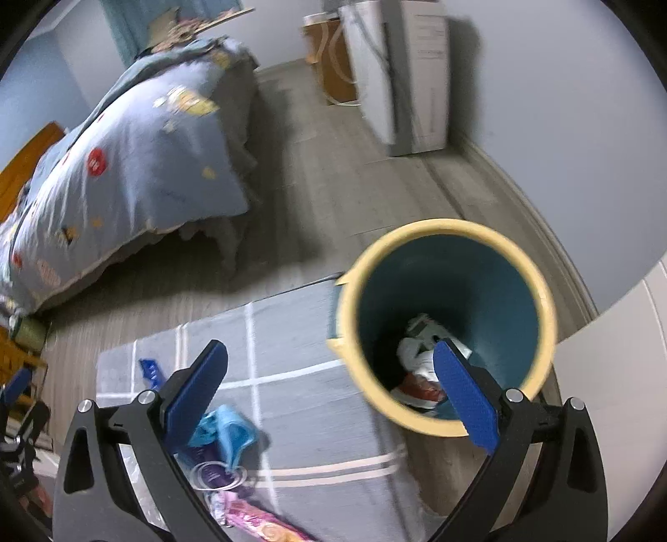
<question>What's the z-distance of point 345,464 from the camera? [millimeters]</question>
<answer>212</answer>
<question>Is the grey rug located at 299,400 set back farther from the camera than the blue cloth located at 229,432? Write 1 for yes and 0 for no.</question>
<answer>1</answer>
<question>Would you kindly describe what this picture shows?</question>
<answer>A gripper with blue pads is seen in a bedroom above a grey checked mat with a few small items on it, next to an open bin with a yellow rim, with a bed and a white appliance further back.</answer>
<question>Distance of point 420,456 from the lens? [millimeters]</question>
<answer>368</answer>
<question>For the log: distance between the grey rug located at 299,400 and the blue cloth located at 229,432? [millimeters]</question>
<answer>89</answer>
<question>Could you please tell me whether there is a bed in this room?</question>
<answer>Yes, there is a bed in the room.</answer>
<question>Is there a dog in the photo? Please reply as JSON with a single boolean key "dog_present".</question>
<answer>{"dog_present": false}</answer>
